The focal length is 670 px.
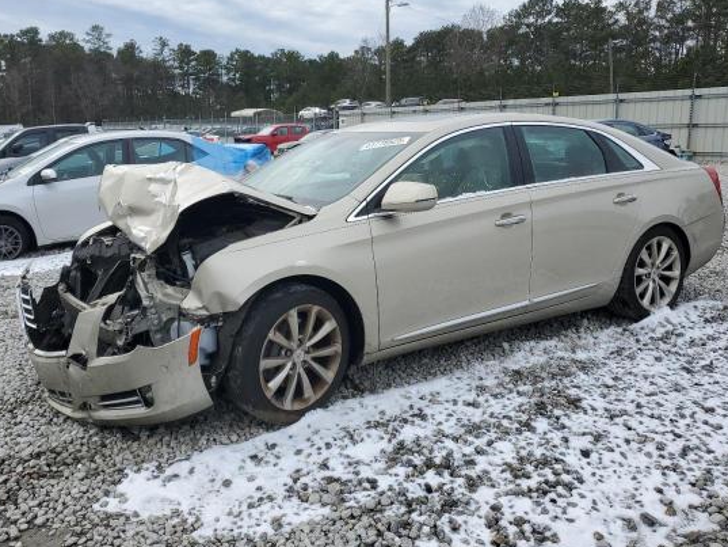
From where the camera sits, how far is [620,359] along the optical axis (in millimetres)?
4393

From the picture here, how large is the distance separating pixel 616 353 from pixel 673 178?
5.09ft

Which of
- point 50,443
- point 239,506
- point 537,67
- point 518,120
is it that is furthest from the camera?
point 537,67

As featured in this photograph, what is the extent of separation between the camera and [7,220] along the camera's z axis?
8.55 m

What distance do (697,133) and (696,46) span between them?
22.7 meters

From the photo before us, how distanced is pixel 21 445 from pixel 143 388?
0.81 m

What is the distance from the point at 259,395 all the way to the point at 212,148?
277 inches

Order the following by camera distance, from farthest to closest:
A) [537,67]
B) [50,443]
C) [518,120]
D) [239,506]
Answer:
1. [537,67]
2. [518,120]
3. [50,443]
4. [239,506]

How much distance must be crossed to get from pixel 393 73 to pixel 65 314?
179ft

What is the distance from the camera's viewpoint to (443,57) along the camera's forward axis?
204 feet

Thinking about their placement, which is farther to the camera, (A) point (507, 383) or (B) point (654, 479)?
(A) point (507, 383)

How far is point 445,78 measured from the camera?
1802 inches

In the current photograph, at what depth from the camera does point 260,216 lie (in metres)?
3.81

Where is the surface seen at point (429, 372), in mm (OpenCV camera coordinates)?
(414, 631, 4266)

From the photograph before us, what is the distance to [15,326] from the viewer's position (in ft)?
18.4

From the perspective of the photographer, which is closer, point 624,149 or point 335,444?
point 335,444

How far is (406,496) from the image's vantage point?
2923 millimetres

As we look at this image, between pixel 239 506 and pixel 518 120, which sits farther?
pixel 518 120

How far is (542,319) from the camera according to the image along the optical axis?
4.73 m

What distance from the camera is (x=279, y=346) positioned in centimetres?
346

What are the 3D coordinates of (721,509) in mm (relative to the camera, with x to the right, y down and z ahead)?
(1486, 980, 2803)

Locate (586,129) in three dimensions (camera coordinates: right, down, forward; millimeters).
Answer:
(1627, -1053, 4904)

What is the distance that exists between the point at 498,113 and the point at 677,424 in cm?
230
